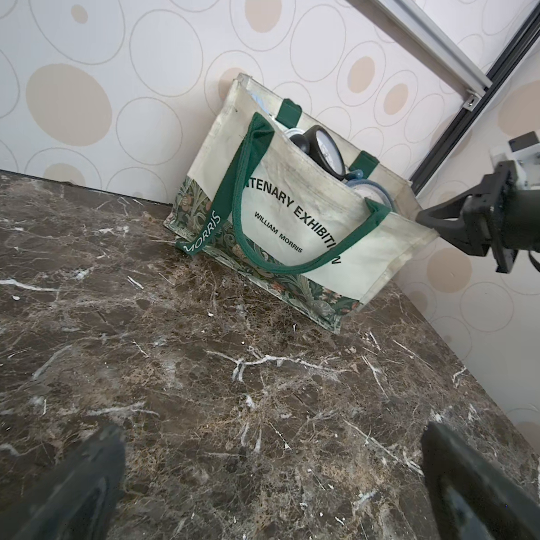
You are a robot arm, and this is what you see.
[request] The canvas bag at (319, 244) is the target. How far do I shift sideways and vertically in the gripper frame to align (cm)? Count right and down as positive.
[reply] (6.5, 6.9)
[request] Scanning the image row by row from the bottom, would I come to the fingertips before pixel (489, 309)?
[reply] yes
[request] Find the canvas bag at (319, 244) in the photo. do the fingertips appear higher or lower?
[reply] lower
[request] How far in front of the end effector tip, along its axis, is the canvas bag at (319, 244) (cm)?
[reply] 32.0
